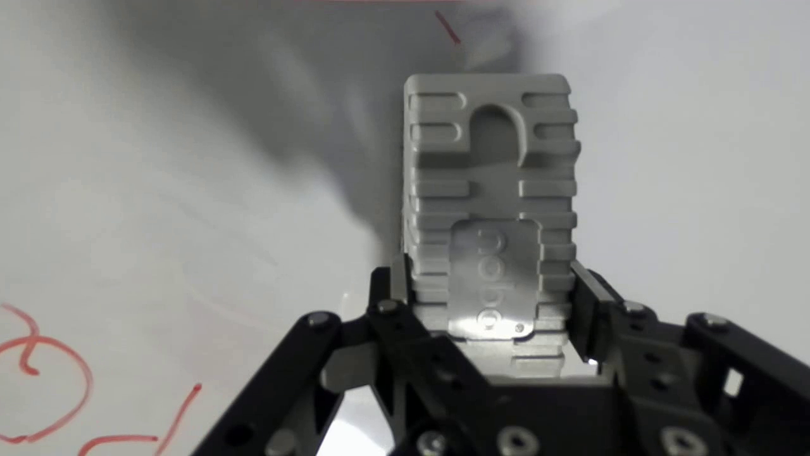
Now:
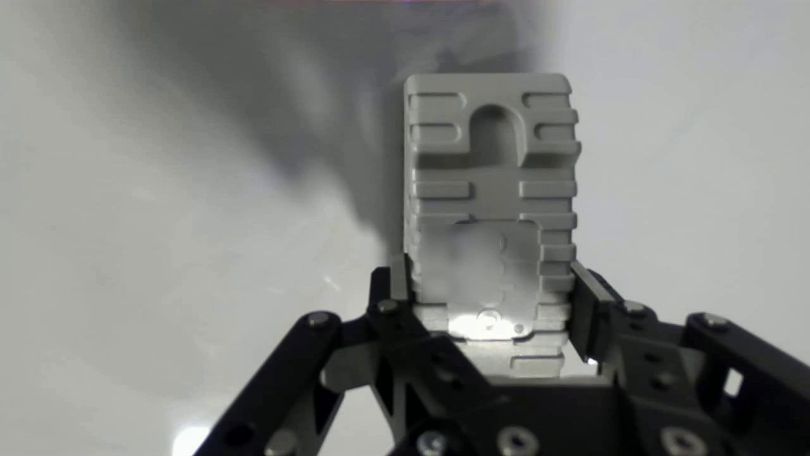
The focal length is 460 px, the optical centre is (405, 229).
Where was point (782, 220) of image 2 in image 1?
out of view
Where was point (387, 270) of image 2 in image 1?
on the gripper
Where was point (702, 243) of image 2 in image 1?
out of view
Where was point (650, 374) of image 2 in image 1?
on the gripper
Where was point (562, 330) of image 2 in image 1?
moved
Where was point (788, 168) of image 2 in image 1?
out of view
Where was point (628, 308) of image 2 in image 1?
on the gripper
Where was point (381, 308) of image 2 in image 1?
on the gripper
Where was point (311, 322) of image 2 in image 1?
on the gripper
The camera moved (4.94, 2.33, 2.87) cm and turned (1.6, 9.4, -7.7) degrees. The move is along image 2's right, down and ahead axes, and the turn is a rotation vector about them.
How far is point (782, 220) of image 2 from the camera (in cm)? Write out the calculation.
In image 1: out of view, so can't triangulate
Depth by eye ≈ 23.2 cm
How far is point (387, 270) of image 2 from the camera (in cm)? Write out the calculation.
In image 1: it moves with the camera, so can't triangulate
Depth by eye ≈ 15.3 cm
